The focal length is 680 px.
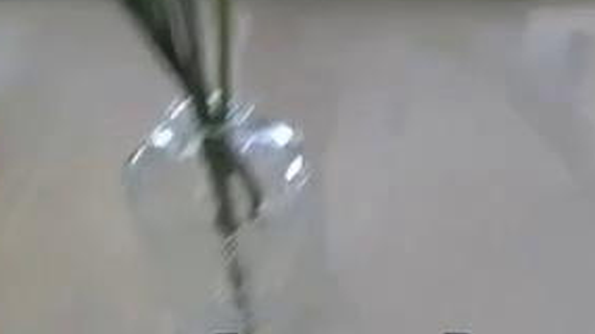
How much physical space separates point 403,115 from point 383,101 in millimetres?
22

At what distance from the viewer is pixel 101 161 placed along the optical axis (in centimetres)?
40.2

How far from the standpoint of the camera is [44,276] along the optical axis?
321mm

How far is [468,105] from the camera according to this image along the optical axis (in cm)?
44.7

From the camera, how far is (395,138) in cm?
41.7

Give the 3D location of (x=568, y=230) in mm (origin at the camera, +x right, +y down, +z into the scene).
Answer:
(137, 33, 343)

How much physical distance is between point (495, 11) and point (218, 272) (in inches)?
16.83

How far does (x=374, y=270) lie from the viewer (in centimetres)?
32.2

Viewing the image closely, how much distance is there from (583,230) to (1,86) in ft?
1.281

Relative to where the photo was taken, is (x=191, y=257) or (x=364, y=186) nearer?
(x=191, y=257)

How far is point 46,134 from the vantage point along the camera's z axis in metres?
0.427

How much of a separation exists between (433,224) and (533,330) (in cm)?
8.0

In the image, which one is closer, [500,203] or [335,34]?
[500,203]

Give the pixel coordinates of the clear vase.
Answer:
(220, 172)

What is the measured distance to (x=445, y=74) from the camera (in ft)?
1.584

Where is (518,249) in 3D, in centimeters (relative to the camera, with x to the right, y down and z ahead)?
(10.8, 4.1, 33.2)

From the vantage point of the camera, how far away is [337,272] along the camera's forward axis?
32.1 centimetres
